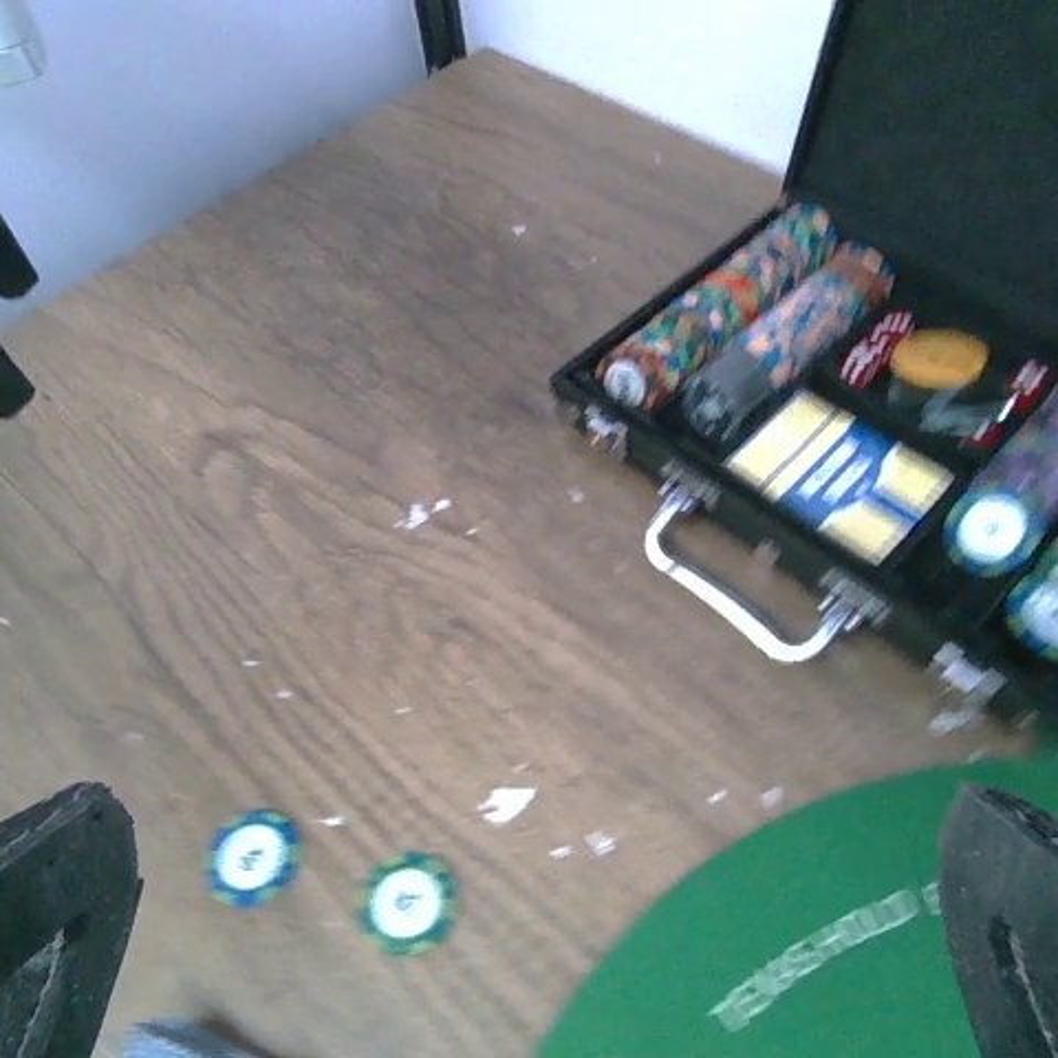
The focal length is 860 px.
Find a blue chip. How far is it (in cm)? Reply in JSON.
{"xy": [252, 860], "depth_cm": 36.5}
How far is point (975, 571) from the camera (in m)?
0.396
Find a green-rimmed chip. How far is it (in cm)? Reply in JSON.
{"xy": [408, 898], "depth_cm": 35.2}
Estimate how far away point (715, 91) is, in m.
0.605
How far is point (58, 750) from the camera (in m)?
0.407
